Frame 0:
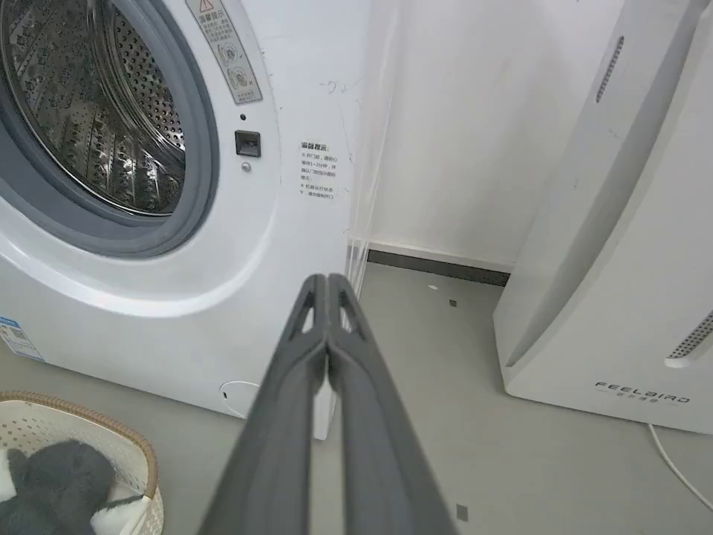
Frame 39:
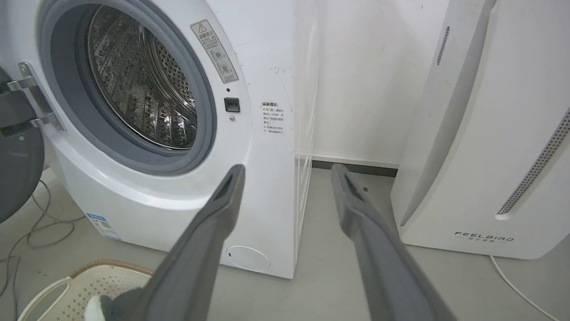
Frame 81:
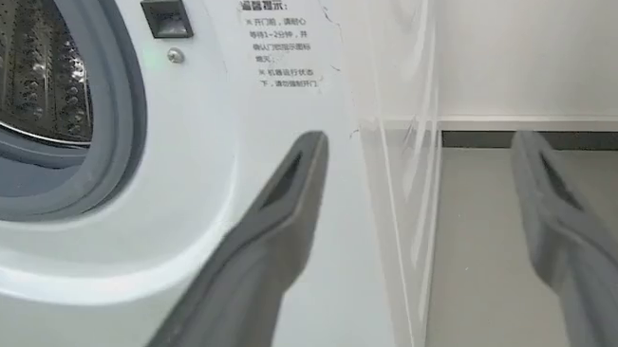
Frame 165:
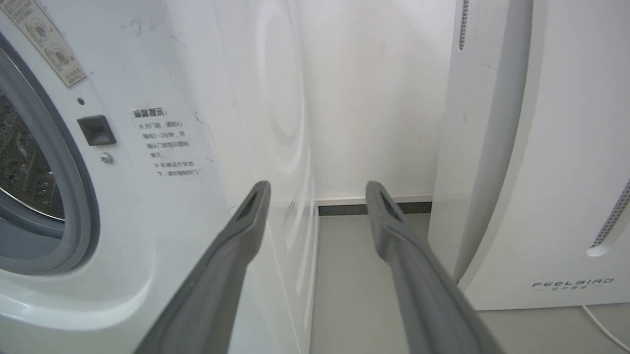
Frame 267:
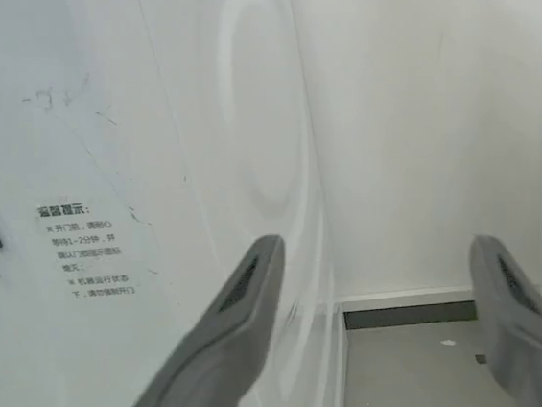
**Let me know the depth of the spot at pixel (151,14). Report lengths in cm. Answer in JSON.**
{"estimate_cm": 23.7}

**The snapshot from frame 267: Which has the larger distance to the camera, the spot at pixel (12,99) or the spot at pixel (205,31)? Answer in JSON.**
{"estimate": "spot at pixel (205,31)"}

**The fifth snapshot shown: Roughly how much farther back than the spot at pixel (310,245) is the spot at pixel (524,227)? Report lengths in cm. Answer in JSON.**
{"estimate_cm": 13.3}

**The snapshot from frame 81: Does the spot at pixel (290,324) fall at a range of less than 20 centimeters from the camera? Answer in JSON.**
{"estimate": false}

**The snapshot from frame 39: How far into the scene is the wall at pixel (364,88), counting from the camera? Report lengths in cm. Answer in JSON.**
{"estimate_cm": 75.2}

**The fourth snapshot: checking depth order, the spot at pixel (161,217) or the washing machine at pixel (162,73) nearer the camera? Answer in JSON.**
{"estimate": "washing machine at pixel (162,73)"}

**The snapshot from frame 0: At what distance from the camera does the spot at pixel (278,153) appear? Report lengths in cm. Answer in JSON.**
{"estimate_cm": 29.8}

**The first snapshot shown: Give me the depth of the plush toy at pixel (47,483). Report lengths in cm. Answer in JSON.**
{"estimate_cm": 40.2}

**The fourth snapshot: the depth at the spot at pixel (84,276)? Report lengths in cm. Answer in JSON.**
{"estimate_cm": 27.7}

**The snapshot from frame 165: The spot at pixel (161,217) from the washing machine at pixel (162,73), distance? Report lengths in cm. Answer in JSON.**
{"estimate_cm": 10.8}

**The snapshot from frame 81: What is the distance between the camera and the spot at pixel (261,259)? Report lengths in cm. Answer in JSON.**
{"estimate_cm": 8.2}

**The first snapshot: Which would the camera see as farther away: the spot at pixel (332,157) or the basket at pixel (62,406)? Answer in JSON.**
{"estimate": "basket at pixel (62,406)"}

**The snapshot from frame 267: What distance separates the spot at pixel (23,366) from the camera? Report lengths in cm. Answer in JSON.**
{"estimate_cm": 29.7}

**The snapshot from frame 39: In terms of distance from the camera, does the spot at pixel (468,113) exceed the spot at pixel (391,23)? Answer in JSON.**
{"estimate": false}

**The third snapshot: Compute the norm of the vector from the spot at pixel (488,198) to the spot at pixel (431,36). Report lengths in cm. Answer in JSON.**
{"estimate_cm": 29.9}

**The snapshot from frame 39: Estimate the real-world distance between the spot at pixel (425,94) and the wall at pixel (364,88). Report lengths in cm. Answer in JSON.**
{"estimate_cm": 23.0}

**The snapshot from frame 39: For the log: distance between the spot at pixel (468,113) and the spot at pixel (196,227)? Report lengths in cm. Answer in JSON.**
{"estimate_cm": 51.8}

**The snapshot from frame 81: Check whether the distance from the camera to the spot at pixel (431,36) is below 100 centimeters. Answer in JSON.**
{"estimate": true}

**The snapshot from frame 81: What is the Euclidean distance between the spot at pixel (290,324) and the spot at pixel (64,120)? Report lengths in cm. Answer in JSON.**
{"estimate_cm": 44.1}

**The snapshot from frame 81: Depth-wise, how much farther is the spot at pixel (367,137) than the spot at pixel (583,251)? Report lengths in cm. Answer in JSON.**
{"estimate_cm": 19.7}

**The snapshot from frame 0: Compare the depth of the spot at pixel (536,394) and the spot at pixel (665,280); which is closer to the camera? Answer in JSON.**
{"estimate": "spot at pixel (665,280)"}

